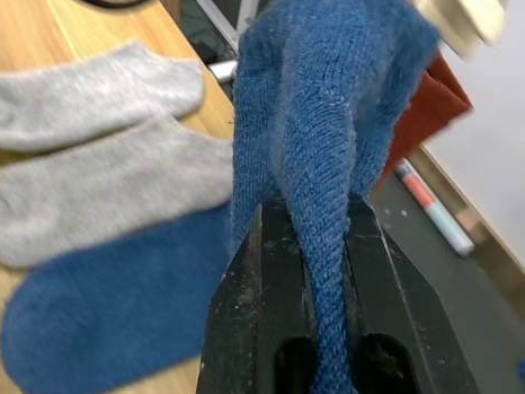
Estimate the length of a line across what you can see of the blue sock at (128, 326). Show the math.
Physical size ≈ 8.3 cm
Opposite edges: (102, 244), (144, 376)
Size in pixels = √((144 - 102)² + (376 - 244)²) = 139 px
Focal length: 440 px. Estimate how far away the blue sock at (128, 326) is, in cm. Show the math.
Distance = focal length · physical size / size in pixels = 440 · 8.3 / 139 = 26.3 cm
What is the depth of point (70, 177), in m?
0.30
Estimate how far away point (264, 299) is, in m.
0.06
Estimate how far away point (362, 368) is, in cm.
6.2
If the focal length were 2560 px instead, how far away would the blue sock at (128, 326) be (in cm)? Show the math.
Distance = focal length · physical size / size in pixels = 2560 · 8.3 / 139 = 152.9 cm
